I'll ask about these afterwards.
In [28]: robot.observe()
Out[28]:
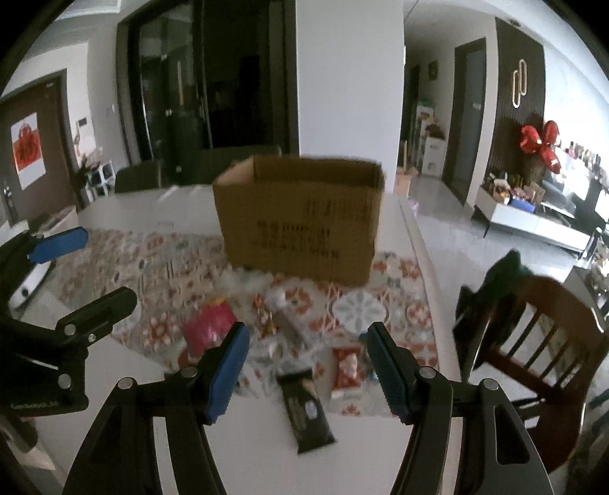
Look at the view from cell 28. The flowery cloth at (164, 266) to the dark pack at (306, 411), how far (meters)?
0.369
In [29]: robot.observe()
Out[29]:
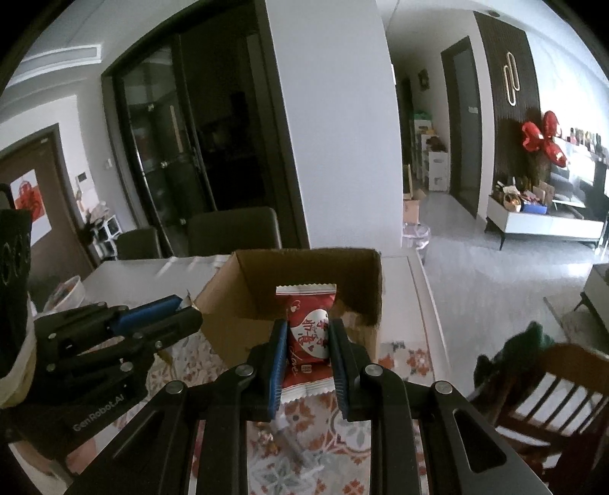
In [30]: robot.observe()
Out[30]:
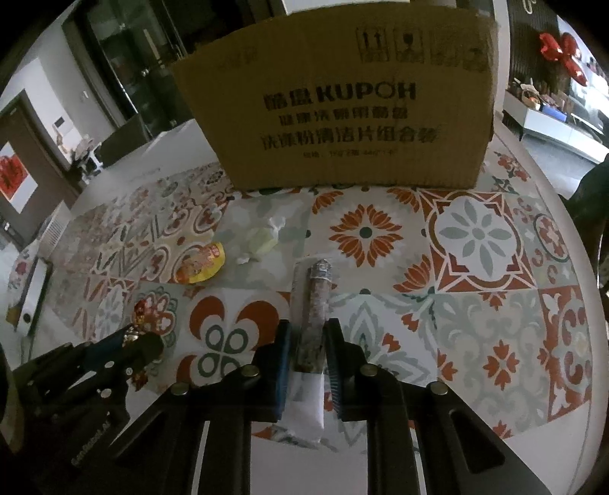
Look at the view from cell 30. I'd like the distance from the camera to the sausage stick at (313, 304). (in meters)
0.120
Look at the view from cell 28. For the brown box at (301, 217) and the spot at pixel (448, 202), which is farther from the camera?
spot at pixel (448, 202)
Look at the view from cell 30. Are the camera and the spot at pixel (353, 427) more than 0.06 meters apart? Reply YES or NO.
YES
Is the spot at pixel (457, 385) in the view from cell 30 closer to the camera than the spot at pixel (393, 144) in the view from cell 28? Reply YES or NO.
YES
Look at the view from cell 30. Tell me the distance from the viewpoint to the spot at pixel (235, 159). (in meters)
0.190
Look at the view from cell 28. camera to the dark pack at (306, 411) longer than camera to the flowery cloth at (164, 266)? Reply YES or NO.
NO
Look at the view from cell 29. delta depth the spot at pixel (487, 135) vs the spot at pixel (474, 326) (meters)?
0.403
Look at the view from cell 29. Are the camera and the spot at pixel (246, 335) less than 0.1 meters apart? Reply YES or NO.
NO
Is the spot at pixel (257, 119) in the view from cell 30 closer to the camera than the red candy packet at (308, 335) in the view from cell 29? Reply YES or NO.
NO
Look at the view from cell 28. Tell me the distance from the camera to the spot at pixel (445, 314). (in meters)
0.298
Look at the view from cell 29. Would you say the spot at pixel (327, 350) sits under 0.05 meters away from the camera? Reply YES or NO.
NO
